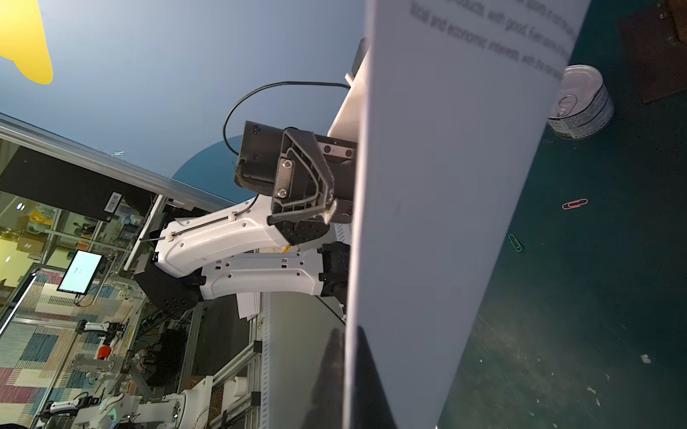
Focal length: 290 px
Input: Which sits further from the lens, point (x=218, y=88) or point (x=571, y=347)?
Output: Point (x=218, y=88)
Input: Point (x=87, y=145) and point (x=279, y=237): which of them is farther from the lens?
Output: Point (x=87, y=145)
Input: What is the distance between the camera and point (x=649, y=106)?
Output: ~361 millimetres
Input: What distance separates point (x=563, y=148) from the camera?
Output: ~427 millimetres
Input: Tell me the distance from the viewpoint to point (x=539, y=306).
Output: ~397 millimetres
Input: how far away is point (x=539, y=306) from point (x=649, y=106)
Output: ~276 millimetres
